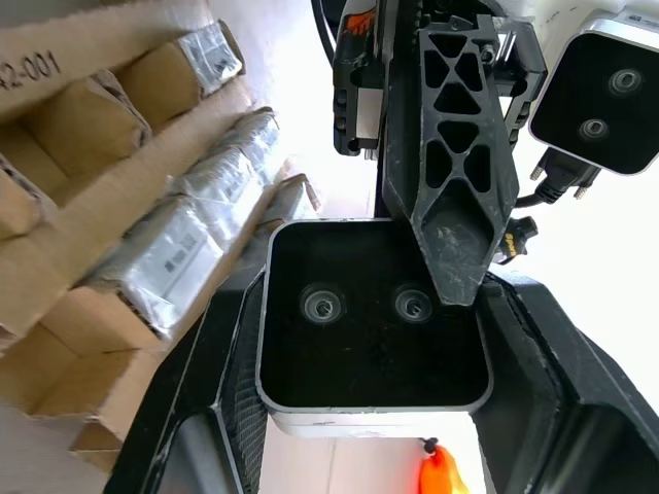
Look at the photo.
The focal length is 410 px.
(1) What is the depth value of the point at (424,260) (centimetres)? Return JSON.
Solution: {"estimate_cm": 8.3}
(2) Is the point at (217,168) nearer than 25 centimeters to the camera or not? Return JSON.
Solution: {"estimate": true}
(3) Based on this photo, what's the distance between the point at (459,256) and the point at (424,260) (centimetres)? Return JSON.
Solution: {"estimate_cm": 0.7}
